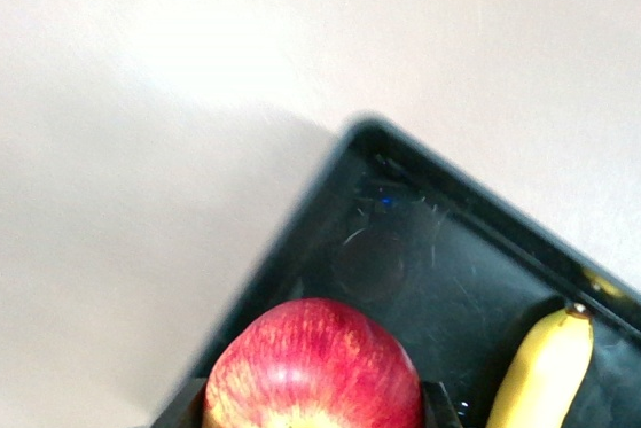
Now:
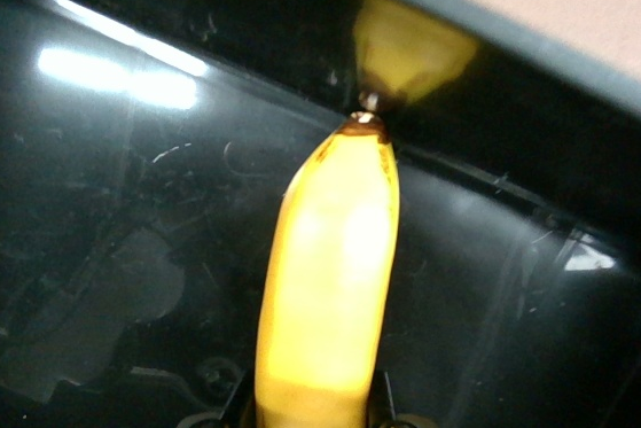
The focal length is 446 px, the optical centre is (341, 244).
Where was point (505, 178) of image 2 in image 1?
out of view
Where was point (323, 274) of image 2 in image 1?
[566, 377]
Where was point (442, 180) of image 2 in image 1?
[616, 334]
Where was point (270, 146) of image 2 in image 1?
[528, 295]
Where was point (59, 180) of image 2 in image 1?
[413, 285]
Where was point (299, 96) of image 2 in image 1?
[552, 275]
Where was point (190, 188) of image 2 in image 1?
[480, 305]
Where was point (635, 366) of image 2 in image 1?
out of view
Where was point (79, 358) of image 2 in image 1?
hidden
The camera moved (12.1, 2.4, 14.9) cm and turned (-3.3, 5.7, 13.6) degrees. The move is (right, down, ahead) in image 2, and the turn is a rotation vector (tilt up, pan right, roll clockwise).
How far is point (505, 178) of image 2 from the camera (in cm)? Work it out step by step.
Same point in image 1: out of view, so can't triangulate
Depth ≈ 15.5 cm
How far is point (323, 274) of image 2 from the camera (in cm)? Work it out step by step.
Same point in image 1: (566, 377)
Lens distortion: small
Corrected for the turn = (566, 377) rotated by (3.3, -5.7, -13.6) degrees = (531, 296)
Shift in x = 531 - 323 = 208 px
Pixels from centre = 531 - 341 = 190 px
Depth = (focal length · move right - pixels from centre · move ahead) / shift = (446 · 12.1 - 190 · 14.9) / 208 = (5396.6 - 2831) / 208 = 2565.6 / 208 = 12.3 cm
